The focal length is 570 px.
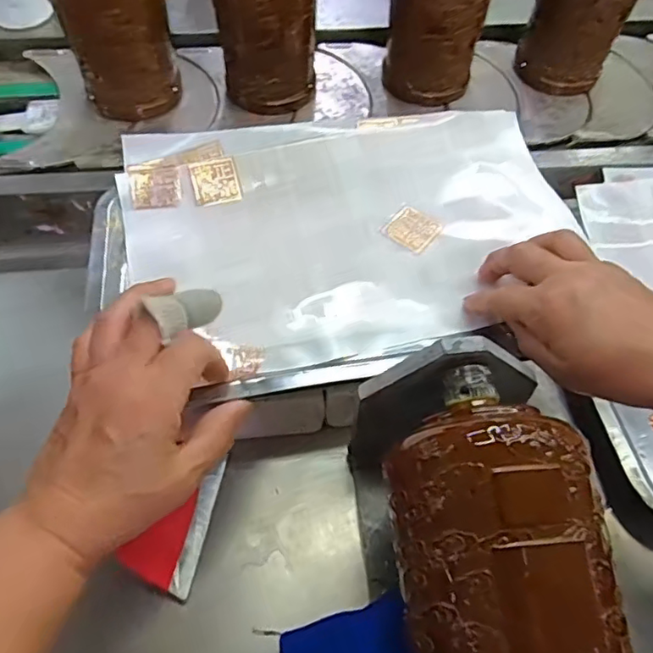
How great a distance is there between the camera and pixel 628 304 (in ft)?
0.97

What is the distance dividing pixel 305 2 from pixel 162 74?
0.15 metres

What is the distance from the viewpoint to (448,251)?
41.1cm

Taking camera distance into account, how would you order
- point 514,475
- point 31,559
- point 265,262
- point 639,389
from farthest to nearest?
point 265,262 > point 639,389 > point 31,559 > point 514,475

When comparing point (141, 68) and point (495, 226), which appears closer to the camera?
point (495, 226)

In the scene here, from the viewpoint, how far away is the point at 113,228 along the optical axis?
40.8 centimetres

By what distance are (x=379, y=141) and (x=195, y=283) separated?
7.56 inches

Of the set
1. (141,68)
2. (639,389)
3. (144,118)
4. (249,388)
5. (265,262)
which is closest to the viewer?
(639,389)

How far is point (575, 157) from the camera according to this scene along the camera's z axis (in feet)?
1.67

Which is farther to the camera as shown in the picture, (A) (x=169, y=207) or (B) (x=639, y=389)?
(A) (x=169, y=207)

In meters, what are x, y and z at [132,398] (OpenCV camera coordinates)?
(-0.095, 0.035, 0.285)

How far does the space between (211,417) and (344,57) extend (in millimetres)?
448

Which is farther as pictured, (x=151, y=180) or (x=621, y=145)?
(x=621, y=145)

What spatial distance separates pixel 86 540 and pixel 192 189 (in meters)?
0.27

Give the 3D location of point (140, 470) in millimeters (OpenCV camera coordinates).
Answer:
(-89, 68, 280)

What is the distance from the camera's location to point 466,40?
1.658ft

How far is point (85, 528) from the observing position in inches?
10.59

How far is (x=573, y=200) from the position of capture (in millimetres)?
490

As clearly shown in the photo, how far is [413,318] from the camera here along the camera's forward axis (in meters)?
0.38

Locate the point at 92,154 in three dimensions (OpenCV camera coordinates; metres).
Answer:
(-0.209, -0.155, 0.500)

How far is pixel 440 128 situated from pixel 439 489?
0.33 meters

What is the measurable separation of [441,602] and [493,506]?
0.138 feet

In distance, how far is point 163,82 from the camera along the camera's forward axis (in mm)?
524
